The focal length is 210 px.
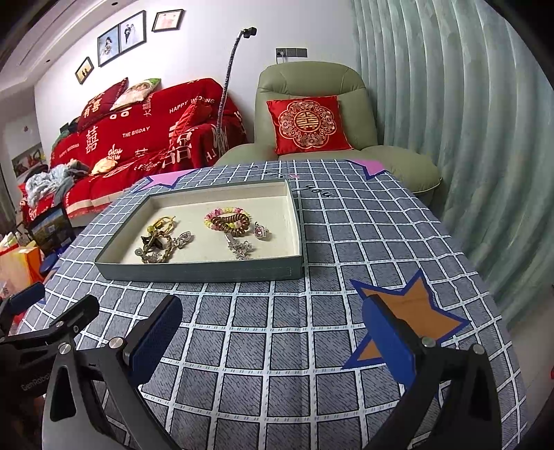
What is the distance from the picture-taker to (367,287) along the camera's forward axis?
21.6 cm

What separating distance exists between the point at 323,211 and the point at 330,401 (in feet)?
0.923

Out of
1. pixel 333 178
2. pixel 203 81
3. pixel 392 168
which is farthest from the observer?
pixel 203 81

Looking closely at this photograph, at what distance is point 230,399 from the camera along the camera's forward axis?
0.134m

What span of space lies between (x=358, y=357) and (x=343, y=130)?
1.188 metres

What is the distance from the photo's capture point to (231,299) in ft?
0.710

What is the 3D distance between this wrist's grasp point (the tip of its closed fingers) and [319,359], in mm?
84

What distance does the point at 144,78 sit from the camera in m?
1.324

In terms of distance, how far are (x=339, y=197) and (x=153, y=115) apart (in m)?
1.698

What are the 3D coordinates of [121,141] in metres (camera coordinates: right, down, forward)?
(-1.315, -0.838, 1.388)

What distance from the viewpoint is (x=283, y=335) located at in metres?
0.182

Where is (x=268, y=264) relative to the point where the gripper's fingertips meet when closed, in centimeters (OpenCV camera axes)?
(-0.3, -0.8, 9.0)

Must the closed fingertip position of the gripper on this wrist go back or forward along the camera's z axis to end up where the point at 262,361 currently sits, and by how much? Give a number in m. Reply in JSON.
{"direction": "forward", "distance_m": 0.032}

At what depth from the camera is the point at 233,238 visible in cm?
28.6

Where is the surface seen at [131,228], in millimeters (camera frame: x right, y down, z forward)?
(-250, -16, 324)

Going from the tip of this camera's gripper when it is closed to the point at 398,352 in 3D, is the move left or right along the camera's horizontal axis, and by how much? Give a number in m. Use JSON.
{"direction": "right", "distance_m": 0.048}

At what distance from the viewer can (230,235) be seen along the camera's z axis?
0.949 feet

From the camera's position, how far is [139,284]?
0.241 meters

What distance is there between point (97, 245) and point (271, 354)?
0.384 metres

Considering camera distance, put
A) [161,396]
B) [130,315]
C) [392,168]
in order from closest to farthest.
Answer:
[161,396] → [130,315] → [392,168]

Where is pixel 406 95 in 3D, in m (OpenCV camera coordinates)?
(0.736, -0.766, 0.788)

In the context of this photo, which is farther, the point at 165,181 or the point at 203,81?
the point at 203,81

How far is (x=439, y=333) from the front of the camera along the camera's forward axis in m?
0.151

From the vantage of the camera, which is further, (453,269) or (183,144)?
(183,144)

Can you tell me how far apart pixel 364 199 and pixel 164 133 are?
63.15 inches

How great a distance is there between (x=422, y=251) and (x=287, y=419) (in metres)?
0.272

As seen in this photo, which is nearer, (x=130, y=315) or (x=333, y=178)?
(x=130, y=315)
